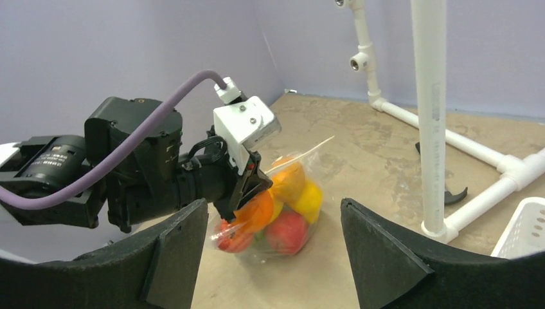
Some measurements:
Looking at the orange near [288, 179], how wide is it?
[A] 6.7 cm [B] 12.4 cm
A
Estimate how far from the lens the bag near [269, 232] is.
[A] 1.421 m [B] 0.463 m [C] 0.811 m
B
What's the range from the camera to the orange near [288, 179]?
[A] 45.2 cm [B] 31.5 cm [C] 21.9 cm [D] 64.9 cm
A
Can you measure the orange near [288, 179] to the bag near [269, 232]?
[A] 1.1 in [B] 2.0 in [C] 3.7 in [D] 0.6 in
C
